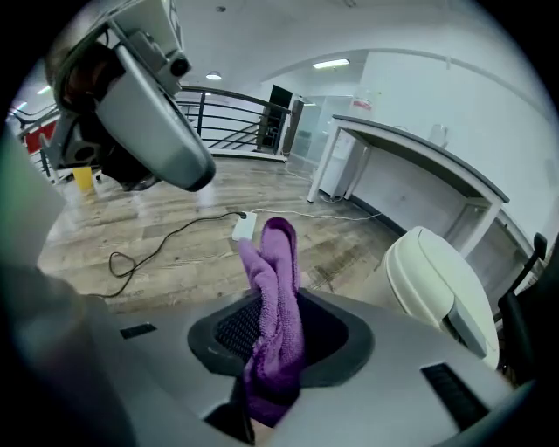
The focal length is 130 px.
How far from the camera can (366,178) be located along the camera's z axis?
1.370 metres

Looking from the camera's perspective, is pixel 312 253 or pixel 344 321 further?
pixel 312 253

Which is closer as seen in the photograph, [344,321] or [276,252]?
[344,321]

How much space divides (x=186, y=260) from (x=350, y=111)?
1.866 m

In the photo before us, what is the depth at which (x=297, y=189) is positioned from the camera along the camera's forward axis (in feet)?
4.578

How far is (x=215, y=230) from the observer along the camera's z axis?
2.002 ft

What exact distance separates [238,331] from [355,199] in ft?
5.861

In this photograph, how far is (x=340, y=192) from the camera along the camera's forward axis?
1505 millimetres

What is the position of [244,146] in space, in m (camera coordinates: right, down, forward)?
(-0.859, -1.838, 2.759)

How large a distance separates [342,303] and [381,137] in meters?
0.975

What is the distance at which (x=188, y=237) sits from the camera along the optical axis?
53.0 cm

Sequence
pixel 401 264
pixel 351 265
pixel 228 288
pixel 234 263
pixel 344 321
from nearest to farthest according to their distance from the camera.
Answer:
pixel 344 321 → pixel 401 264 → pixel 228 288 → pixel 234 263 → pixel 351 265

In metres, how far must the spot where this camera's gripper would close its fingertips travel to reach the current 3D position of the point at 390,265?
0.125

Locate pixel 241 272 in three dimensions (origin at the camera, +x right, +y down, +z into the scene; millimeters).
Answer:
(-153, 182, 475)

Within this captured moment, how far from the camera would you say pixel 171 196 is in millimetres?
736

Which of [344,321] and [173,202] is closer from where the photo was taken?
[344,321]

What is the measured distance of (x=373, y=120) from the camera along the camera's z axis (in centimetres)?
106.2

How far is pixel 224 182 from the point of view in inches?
43.33

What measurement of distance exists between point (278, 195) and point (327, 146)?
57.3 centimetres

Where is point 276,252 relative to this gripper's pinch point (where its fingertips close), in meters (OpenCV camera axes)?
(0.002, -0.027, 0.016)

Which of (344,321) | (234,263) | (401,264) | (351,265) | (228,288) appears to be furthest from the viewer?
(351,265)

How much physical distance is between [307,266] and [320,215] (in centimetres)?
55.6

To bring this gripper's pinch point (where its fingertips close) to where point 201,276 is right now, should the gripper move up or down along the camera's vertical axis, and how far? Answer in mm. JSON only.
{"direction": "down", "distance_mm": 131}

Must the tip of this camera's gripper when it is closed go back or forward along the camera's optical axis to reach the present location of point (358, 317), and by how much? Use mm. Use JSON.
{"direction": "back", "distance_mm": 50}

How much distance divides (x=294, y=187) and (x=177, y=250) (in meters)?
1.228

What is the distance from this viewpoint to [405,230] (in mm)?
1098

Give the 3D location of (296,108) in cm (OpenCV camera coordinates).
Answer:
(27.7, -221.6, 203.1)
